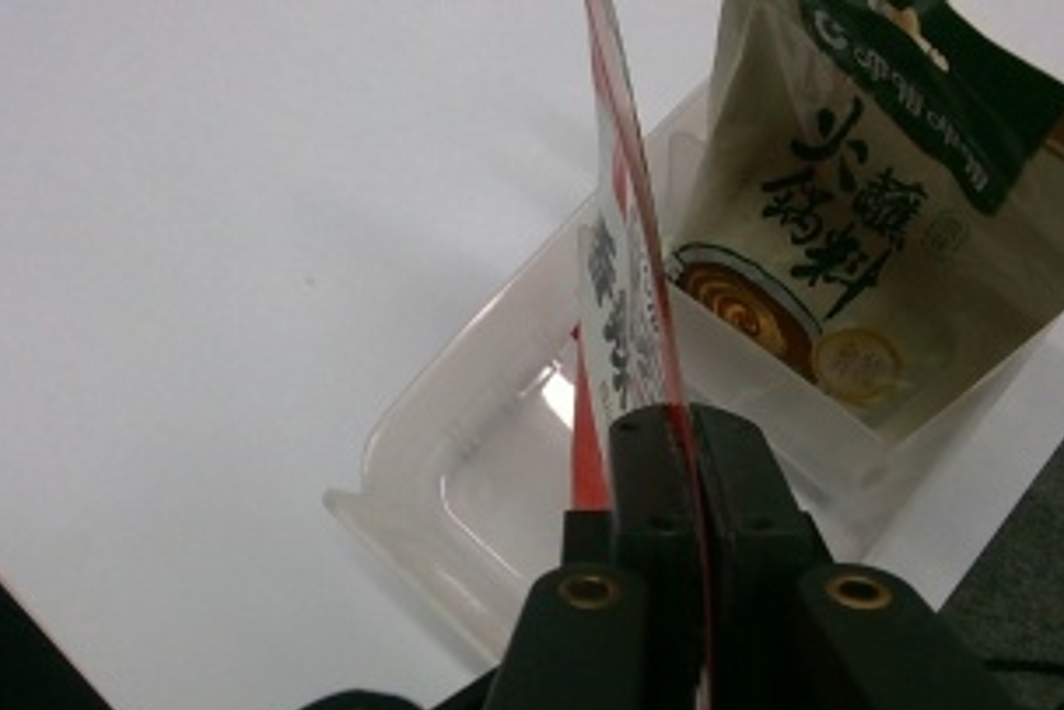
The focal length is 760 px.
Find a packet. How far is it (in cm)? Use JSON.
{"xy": [925, 201], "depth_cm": 19.7}
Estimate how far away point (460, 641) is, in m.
0.28
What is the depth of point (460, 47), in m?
0.36
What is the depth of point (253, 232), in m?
0.33
